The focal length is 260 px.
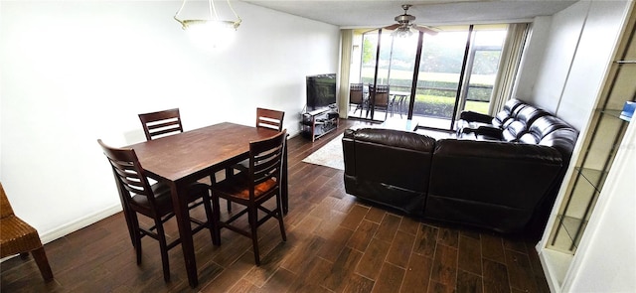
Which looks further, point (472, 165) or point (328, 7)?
point (328, 7)

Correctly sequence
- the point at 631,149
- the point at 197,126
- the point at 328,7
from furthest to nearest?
the point at 328,7, the point at 197,126, the point at 631,149

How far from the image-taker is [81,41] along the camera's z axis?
2074 mm

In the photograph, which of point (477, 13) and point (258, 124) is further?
point (477, 13)

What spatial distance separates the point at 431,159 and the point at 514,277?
1.01 m

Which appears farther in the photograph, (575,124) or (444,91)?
(444,91)

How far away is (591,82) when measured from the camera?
2490 mm

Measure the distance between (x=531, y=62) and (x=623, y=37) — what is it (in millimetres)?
3381

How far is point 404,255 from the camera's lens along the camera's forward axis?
2072mm

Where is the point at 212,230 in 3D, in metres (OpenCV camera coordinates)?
(-0.86, 0.69, 2.11)

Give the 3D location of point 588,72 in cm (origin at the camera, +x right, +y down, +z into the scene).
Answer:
(271, -75, 260)

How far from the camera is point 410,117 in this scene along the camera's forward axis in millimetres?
6008

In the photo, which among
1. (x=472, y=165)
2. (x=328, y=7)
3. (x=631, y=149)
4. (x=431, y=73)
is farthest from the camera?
(x=431, y=73)

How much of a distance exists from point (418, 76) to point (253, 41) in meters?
3.70

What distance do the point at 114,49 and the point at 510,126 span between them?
476 centimetres

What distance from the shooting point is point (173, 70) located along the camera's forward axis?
2.77m

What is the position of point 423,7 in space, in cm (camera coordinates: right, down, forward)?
(149, -196, 365)

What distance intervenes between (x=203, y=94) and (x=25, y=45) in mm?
1502

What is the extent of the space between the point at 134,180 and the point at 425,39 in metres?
5.63

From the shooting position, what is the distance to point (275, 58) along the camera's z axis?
14.2ft

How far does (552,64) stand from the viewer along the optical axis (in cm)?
371

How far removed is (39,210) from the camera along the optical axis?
6.74ft

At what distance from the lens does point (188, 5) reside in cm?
279
